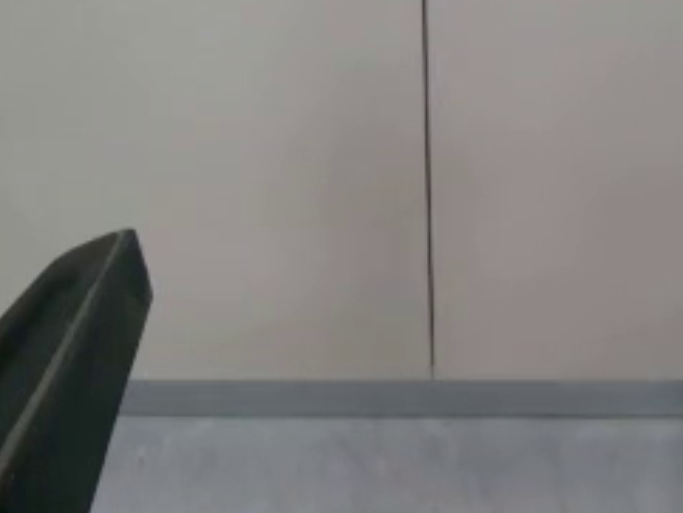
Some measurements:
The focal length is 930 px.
1. Which of these is closer to the viewer: the spot at pixel x=488, y=120 or the spot at pixel x=514, y=480?
spot at pixel x=488, y=120
2. Which of these is closer to the viewer: the spot at pixel x=568, y=480 or the spot at pixel x=66, y=128?
spot at pixel x=66, y=128
3. Which of these is closer to the viewer: the spot at pixel x=650, y=321 or the cabinet doors at x=423, y=63?
cabinet doors at x=423, y=63
4. What depth would a depth sensor at the camera report for the spot at pixel x=208, y=284, in centimeters?
82.1
5. Give the depth of the spot at pixel x=449, y=483 relative to the camera. I need it in centimeters.
93.3
